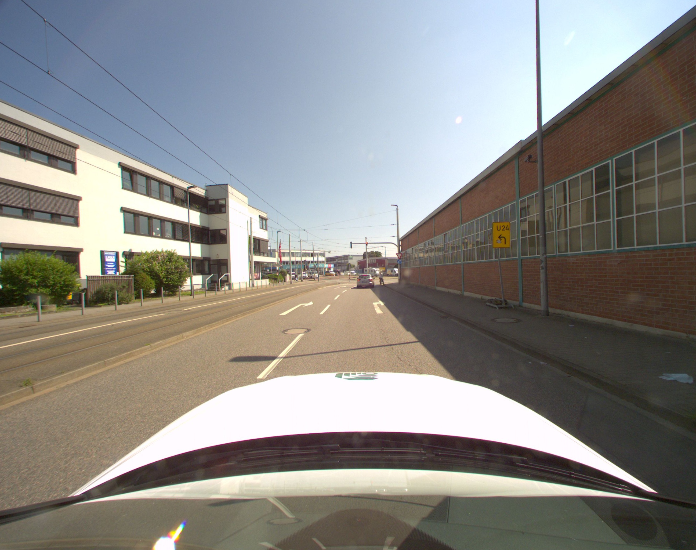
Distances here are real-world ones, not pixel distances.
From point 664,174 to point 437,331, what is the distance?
534cm

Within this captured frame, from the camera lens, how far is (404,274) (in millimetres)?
32212

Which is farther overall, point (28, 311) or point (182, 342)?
point (28, 311)

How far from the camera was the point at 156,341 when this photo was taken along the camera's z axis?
5.97 meters

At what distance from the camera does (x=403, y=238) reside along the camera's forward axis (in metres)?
31.4

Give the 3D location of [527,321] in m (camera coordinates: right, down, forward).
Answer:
(4.53, 1.25, 6.78)

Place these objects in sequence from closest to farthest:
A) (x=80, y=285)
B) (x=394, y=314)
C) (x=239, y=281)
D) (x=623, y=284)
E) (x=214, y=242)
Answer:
(x=623, y=284)
(x=394, y=314)
(x=80, y=285)
(x=239, y=281)
(x=214, y=242)

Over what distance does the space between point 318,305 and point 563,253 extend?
9.68m

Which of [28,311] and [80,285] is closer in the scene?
[28,311]

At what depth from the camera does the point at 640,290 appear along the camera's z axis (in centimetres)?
522

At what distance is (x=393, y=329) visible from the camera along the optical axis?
7.01 metres

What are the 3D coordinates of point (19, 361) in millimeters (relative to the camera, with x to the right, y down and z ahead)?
(-5904, 1547, 4616)

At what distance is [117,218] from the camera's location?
788 inches

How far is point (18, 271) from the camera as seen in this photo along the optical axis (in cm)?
1219

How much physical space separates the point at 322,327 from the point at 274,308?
17.7ft

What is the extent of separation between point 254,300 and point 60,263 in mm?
9947

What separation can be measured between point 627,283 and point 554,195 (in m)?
4.22

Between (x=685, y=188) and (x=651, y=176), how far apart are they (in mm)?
508

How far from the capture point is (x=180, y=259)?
2108 centimetres

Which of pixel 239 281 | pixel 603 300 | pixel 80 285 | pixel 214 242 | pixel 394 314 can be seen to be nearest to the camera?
pixel 603 300

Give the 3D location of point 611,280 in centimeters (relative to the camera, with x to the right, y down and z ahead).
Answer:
(574, 16, 579)

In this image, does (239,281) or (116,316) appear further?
(239,281)

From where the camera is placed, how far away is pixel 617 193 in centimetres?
696
